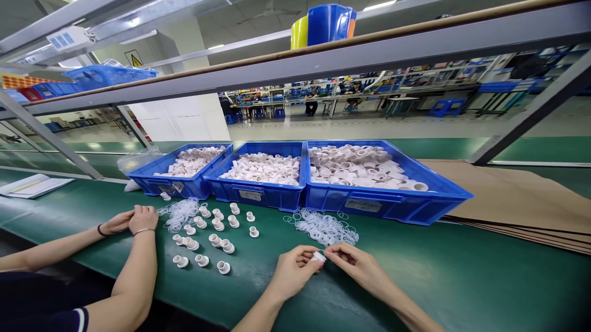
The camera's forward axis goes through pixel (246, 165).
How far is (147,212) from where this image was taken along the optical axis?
52.1 centimetres

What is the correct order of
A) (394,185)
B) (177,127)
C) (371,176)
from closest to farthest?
(394,185) → (371,176) → (177,127)

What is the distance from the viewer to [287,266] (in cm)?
31.9

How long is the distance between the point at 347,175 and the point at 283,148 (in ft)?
1.26

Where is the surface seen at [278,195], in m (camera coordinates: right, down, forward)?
(0.106, 0.134, 0.486)

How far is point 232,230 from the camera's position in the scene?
49.4 cm

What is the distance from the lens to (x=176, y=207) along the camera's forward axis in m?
0.60

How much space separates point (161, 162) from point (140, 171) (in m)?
0.13

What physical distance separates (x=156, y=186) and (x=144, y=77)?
25.97 inches

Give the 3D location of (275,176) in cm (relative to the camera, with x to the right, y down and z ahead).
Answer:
(11.6, 6.0, 58.5)

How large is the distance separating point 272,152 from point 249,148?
14.5 cm

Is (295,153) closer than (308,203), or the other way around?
(308,203)

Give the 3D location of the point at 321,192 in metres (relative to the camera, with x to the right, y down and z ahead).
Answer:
(0.237, 0.114, 0.459)

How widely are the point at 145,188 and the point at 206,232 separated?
44.0 cm

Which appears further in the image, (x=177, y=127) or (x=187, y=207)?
(x=177, y=127)

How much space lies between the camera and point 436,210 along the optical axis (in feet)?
1.28

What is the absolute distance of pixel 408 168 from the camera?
1.677 feet

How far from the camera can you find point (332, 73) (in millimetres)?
558

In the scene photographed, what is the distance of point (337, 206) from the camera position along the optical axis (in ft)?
1.60

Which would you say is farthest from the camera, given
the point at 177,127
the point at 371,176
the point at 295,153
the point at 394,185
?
the point at 177,127

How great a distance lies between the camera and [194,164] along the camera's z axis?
81.7cm

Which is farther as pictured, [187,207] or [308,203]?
[187,207]

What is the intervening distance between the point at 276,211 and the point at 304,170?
23.0 cm
